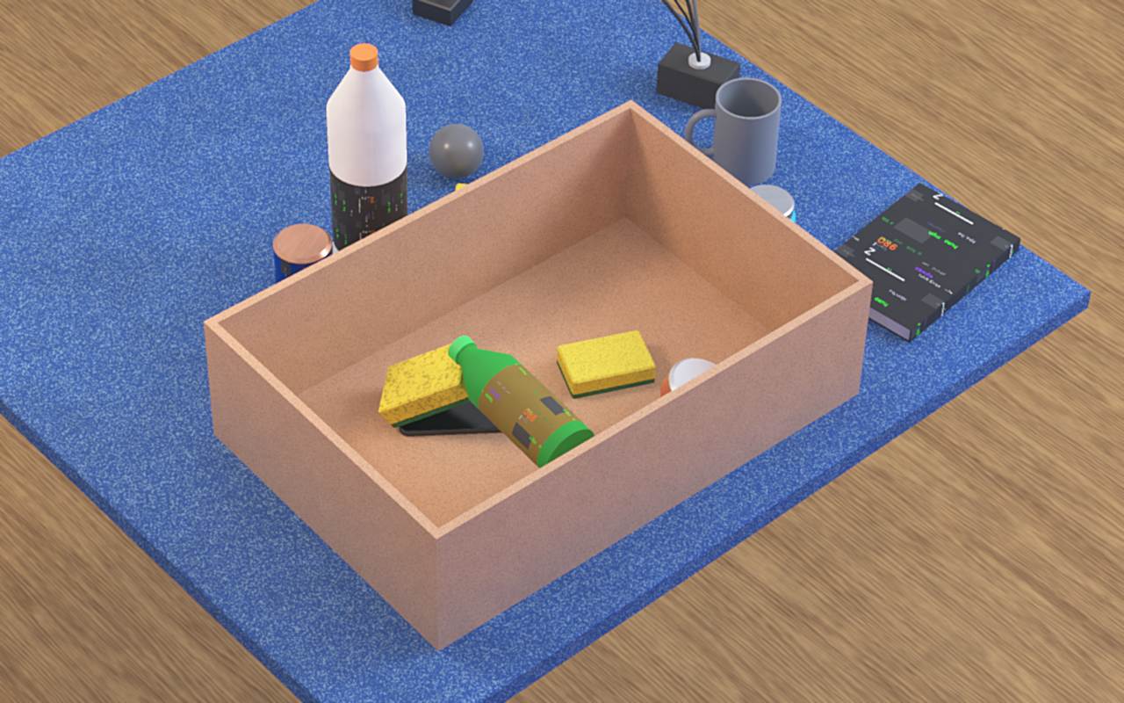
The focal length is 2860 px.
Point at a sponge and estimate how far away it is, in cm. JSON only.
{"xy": [605, 364], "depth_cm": 320.4}
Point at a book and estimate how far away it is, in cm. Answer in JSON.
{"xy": [925, 258], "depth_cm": 335.7}
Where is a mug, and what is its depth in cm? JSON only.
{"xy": [743, 129], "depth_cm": 341.6}
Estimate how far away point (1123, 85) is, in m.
5.133
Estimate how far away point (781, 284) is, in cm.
322.6
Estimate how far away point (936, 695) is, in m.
4.109
